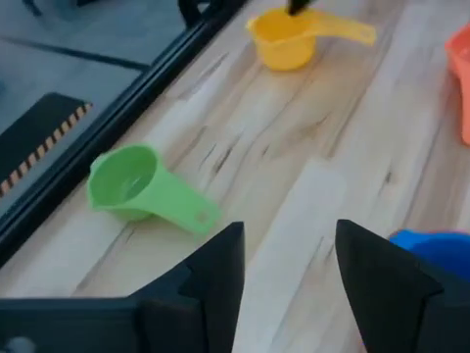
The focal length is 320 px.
(1) A card covers exactly one half of the image, left or right. Which half must it be if the blue cup at (457,251) is showing?
A: left B: right
Solution: A
(2) Shifting my gaze from the blue cup at (457,251) to the yellow cup at (283,33) in this shot, do my eyes move left or right?
A: left B: right
Solution: A
